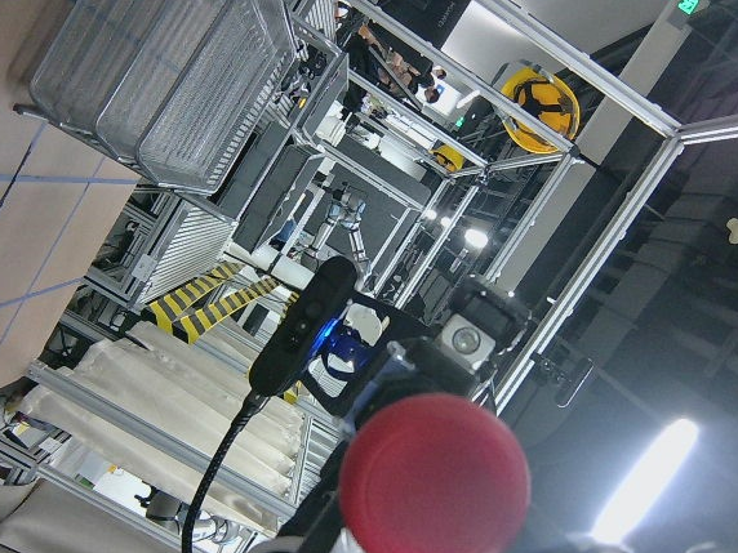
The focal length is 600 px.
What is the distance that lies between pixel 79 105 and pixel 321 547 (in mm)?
751

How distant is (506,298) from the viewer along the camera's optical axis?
9.48 inches

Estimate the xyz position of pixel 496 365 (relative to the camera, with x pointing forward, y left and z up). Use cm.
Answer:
(22.0, -4.7, -3.3)

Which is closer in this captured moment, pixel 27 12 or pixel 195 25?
pixel 27 12

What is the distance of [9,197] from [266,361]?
66.8 centimetres

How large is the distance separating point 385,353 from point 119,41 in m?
0.640

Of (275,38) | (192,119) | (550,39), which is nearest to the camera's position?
(192,119)

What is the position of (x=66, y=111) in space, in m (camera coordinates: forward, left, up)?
(0.732, 0.366, 0.200)

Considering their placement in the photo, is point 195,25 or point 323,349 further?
point 195,25

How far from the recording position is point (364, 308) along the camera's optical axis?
339 millimetres

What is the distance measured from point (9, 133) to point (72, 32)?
14.3cm

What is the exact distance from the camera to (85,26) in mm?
716

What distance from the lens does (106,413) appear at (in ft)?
4.482

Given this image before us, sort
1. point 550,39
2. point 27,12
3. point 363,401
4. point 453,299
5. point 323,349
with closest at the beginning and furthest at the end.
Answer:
point 453,299
point 363,401
point 323,349
point 27,12
point 550,39

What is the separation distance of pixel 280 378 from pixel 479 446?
0.220 meters

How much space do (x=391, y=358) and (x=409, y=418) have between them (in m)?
0.148

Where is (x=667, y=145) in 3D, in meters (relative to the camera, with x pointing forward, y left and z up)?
(1.225, -0.612, 0.270)

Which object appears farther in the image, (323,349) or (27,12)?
(27,12)

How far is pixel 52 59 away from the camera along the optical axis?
701mm

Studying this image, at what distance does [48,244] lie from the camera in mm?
1023

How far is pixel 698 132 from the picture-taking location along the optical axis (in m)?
1.166

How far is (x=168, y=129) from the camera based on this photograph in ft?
2.394

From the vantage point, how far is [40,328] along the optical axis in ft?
4.040
